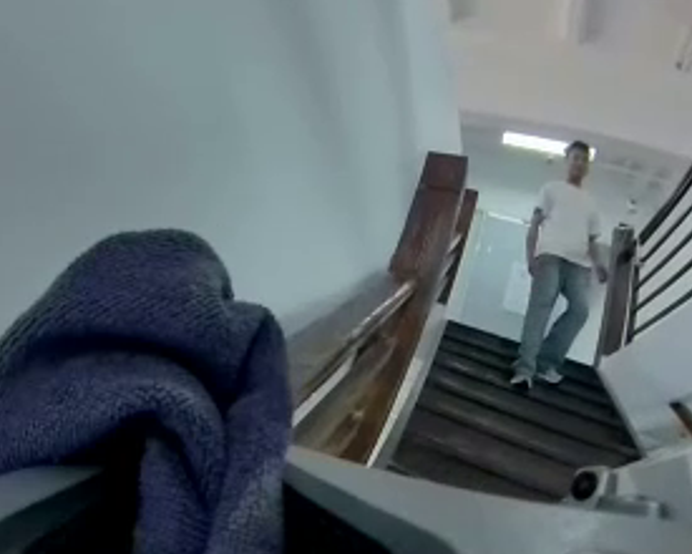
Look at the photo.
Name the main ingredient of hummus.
Chickpeas
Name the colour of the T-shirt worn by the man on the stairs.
White
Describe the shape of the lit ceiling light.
Long and rectangular
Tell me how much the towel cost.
Can't tell from the photo
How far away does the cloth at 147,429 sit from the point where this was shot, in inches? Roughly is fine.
3 inches
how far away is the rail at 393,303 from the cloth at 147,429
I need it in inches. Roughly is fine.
30 inches
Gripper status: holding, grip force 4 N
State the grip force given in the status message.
4 N
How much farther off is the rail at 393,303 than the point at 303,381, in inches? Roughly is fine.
17 inches
